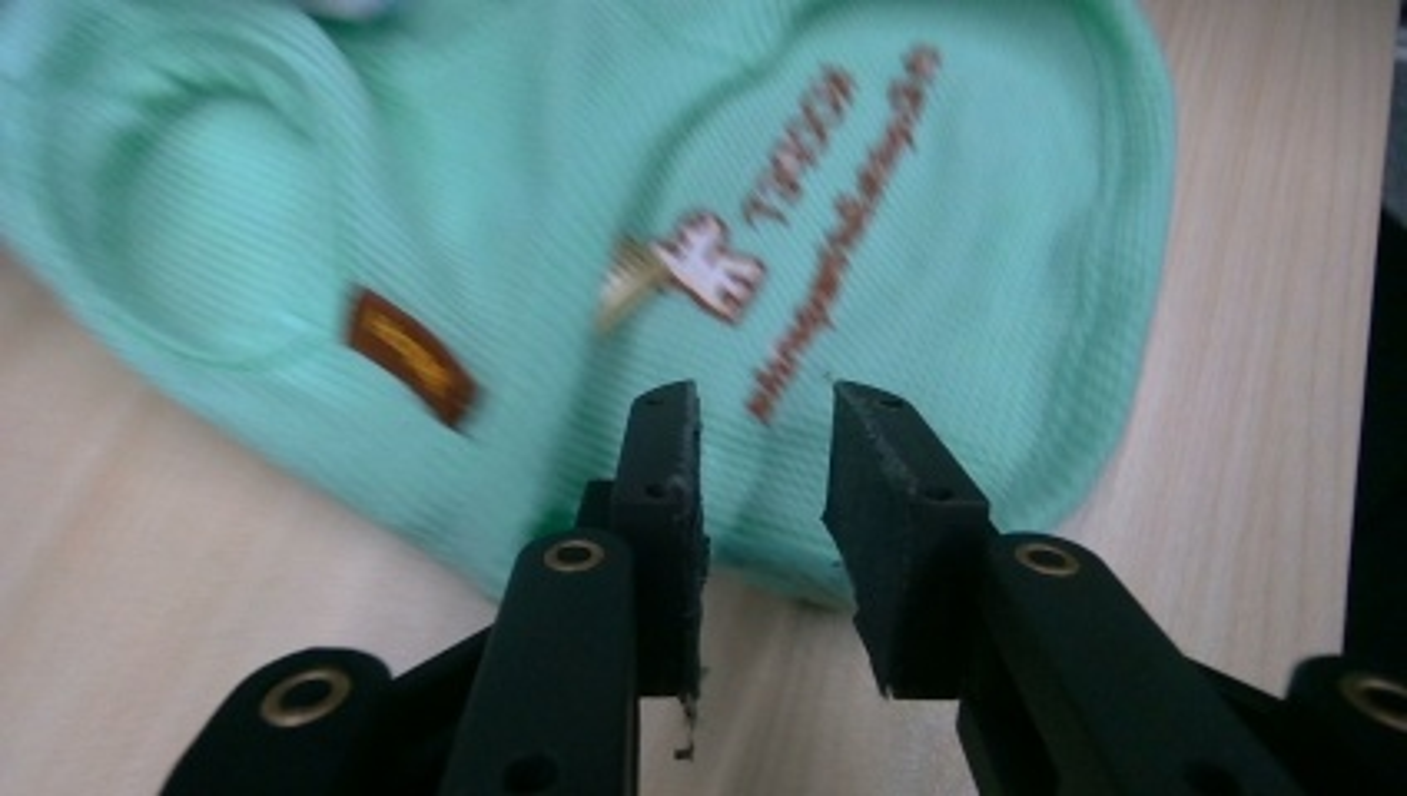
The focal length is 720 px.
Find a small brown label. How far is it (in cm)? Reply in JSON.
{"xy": [409, 353], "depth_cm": 13.3}
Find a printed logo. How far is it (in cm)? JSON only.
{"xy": [715, 266], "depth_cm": 15.3}
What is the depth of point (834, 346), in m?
0.150
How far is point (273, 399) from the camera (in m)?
0.123
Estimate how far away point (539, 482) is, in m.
0.126
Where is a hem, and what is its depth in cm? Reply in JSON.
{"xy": [824, 588], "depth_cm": 12.2}
